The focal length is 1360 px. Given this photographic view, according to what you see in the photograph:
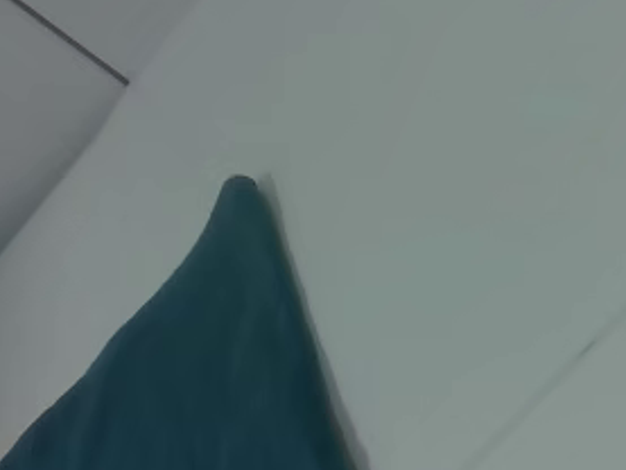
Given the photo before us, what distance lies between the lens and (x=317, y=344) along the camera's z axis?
505 mm

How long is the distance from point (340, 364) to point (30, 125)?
50.5cm

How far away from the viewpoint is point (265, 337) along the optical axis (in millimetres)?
535

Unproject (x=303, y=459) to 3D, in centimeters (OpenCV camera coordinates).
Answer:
(-0.3, 7.6, 45.8)

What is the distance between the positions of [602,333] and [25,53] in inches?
24.18

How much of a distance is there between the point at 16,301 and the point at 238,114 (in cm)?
22.3

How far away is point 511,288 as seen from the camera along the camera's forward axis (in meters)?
0.423

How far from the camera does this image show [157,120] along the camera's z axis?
0.842 meters

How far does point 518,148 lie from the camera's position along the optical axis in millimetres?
469

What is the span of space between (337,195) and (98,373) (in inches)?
6.48

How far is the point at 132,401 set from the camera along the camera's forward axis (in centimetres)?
60.5

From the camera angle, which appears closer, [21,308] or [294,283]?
[294,283]

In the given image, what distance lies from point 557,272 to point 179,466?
7.59 inches

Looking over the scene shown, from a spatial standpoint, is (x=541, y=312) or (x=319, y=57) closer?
(x=541, y=312)

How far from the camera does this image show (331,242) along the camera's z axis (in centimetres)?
54.5

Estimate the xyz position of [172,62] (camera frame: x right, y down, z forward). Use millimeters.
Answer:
(-89, -110, 885)

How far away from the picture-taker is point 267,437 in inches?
19.20

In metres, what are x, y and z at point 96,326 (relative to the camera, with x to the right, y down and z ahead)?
(-0.112, 0.048, 0.716)

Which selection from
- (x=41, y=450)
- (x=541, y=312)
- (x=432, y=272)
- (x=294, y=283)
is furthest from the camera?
(x=41, y=450)

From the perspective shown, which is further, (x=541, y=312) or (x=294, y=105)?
(x=294, y=105)

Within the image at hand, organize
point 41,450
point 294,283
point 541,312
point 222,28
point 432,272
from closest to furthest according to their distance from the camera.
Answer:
1. point 541,312
2. point 432,272
3. point 294,283
4. point 41,450
5. point 222,28

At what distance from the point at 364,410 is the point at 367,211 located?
109mm

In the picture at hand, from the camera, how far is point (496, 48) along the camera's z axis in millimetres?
528
